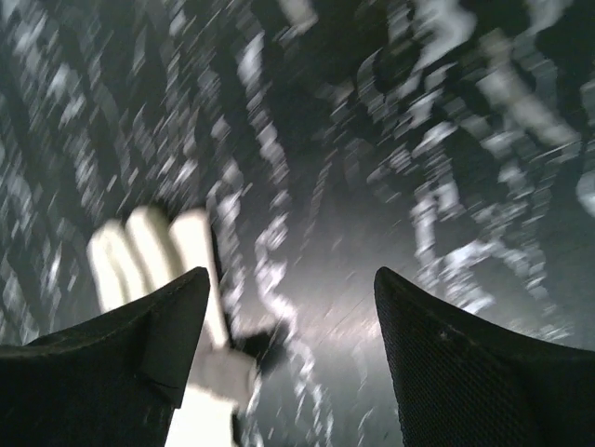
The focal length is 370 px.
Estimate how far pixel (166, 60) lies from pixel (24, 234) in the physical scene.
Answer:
about 0.256 m
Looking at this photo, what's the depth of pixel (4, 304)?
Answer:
about 0.422 m
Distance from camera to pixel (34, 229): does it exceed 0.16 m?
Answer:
yes
